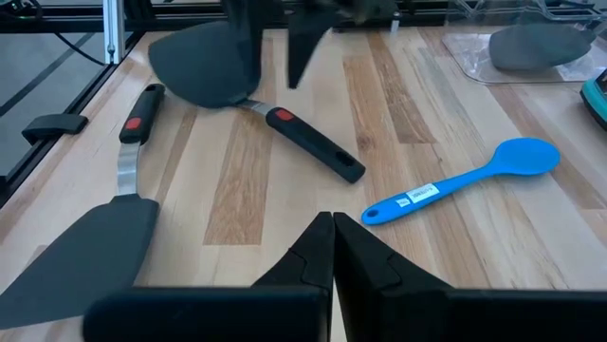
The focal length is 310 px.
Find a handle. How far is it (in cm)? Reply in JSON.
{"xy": [136, 131], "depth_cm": 29.2}
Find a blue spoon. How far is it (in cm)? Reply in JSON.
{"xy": [525, 157], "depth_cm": 28.2}
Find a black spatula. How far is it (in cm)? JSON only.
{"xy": [87, 266], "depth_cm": 19.7}
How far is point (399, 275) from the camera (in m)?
0.061
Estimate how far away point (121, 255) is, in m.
0.206
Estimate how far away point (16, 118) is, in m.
1.727
